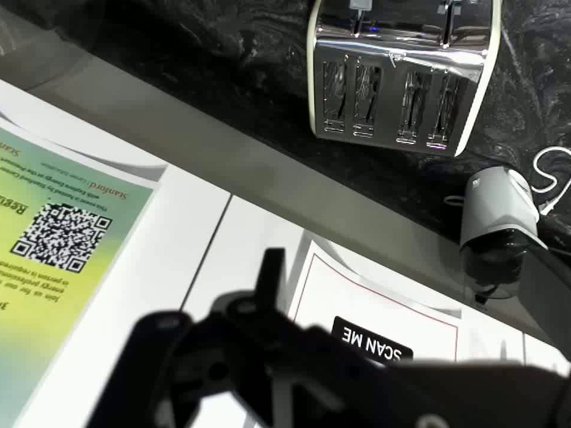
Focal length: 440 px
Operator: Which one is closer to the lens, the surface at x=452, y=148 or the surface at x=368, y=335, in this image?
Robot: surface at x=368, y=335
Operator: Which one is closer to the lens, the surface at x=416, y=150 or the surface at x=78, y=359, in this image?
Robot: surface at x=78, y=359
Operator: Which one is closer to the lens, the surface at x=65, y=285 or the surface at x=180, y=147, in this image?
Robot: surface at x=65, y=285
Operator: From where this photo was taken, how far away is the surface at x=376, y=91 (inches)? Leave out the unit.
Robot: 27
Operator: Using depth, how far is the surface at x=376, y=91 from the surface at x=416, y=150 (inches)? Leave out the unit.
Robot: 6
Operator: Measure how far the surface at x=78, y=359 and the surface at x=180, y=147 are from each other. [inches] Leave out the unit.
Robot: 22
